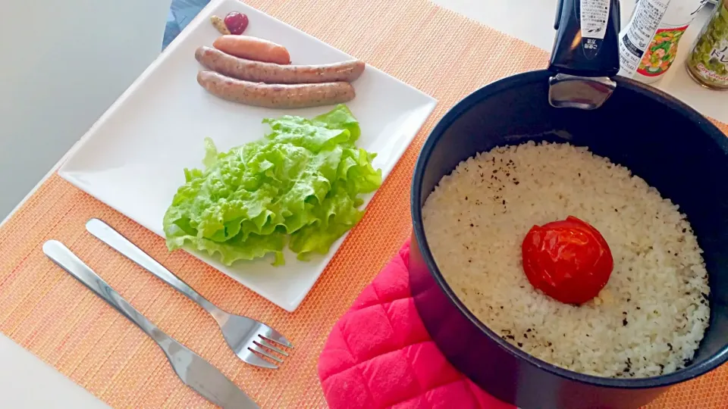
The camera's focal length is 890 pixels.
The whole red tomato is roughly two inches across.
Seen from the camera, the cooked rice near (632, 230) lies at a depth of twenty-three inches.
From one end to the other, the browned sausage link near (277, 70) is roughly five inches.
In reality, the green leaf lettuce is four inches wide.
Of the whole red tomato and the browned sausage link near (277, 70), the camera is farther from the browned sausage link.
